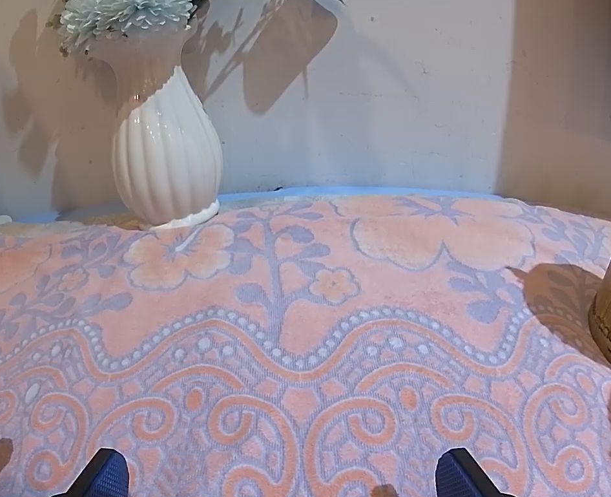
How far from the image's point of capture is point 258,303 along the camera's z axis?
0.22 meters

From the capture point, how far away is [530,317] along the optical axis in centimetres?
20.4

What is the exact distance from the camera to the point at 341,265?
9.92 inches

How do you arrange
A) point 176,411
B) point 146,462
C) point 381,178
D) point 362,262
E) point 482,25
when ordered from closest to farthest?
point 146,462 → point 176,411 → point 362,262 → point 482,25 → point 381,178

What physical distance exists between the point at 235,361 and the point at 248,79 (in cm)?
27.2

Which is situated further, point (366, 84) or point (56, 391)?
point (366, 84)

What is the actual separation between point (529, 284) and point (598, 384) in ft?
0.28

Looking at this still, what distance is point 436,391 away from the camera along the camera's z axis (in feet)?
0.54

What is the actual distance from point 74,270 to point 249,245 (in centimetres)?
13.7

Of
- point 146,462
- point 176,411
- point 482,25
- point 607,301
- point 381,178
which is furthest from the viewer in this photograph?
point 381,178

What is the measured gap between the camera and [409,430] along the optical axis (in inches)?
5.79

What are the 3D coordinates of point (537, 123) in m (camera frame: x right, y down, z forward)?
(0.231, -0.139, 0.342)

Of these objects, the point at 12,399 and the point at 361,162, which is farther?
the point at 361,162

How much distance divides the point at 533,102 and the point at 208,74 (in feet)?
1.02

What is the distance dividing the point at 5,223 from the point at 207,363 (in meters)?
0.36

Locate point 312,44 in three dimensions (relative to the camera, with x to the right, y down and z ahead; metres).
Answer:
(0.009, -0.189, 0.331)

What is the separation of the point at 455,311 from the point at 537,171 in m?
0.26

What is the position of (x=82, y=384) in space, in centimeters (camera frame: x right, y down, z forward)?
(-11.5, 6.5, 17.2)

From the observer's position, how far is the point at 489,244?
269mm

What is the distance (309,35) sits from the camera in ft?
1.07

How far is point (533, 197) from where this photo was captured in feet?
1.26

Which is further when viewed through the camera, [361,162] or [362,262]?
[361,162]

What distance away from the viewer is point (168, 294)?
0.23 m
